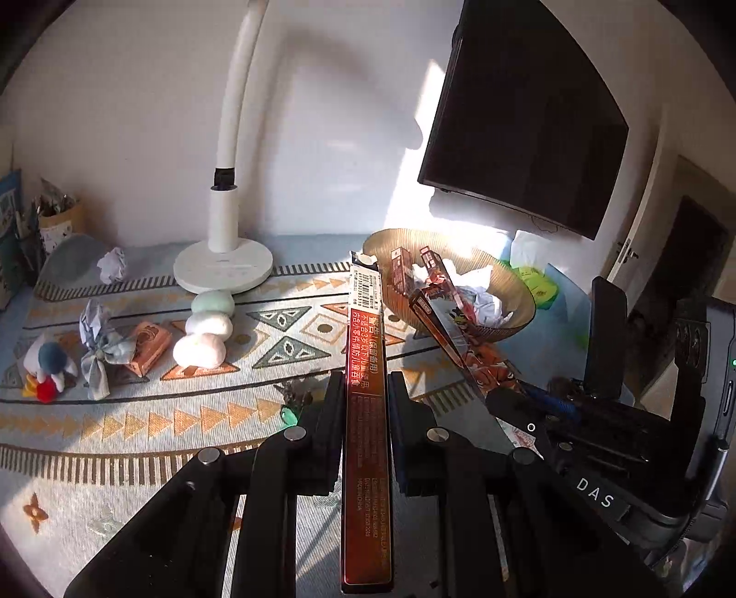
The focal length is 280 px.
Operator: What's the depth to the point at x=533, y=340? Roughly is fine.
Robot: I'd say 421 mm.
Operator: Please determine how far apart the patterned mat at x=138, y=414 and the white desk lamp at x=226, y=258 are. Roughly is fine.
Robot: My estimate is 266 mm.
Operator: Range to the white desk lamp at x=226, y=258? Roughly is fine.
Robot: Maybe 385 mm.
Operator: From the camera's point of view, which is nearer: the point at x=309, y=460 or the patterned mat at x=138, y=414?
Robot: The point at x=309, y=460, I think.
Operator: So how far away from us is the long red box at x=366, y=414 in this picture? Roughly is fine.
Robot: The camera is 97 mm from the long red box at x=366, y=414.
